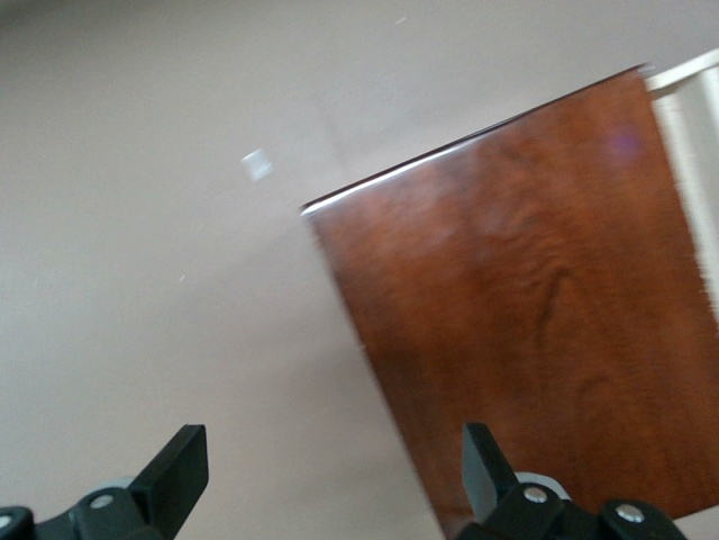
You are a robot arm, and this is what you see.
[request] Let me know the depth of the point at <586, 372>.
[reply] 12.8 inches.
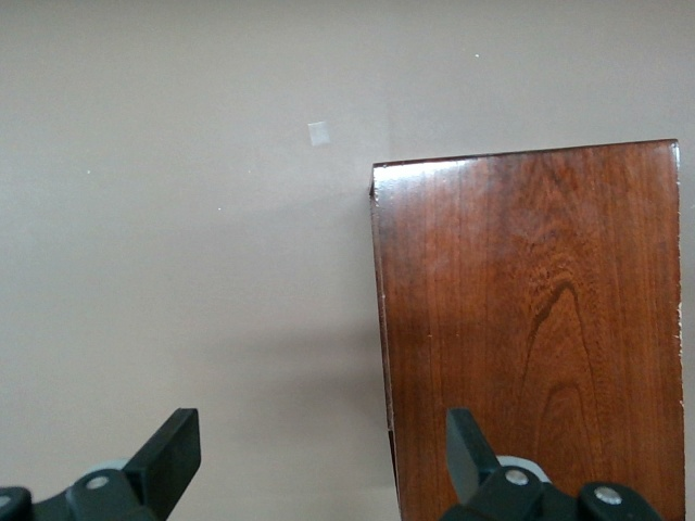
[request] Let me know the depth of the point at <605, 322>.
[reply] 14.1 inches.
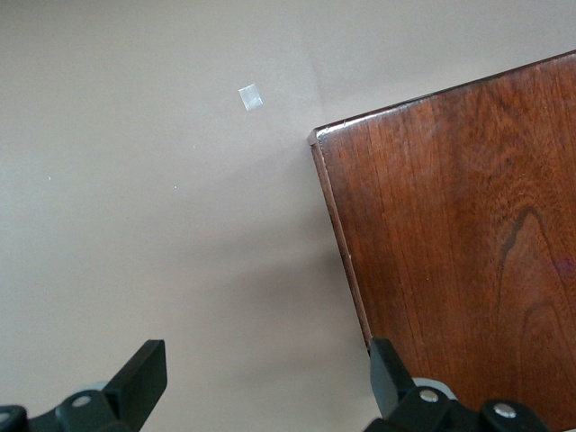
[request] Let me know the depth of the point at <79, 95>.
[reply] 18.6 inches.
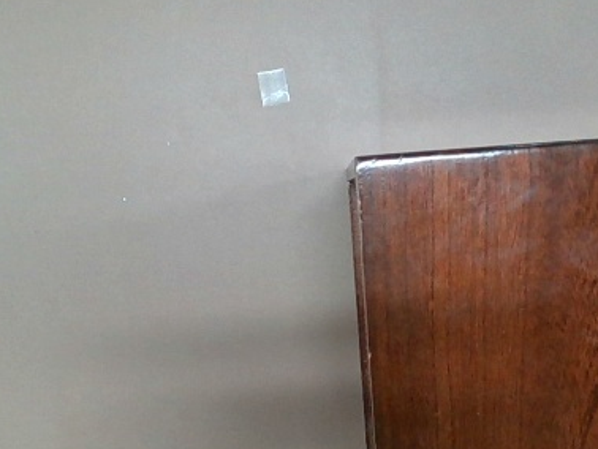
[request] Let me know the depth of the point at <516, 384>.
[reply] 13.4 inches.
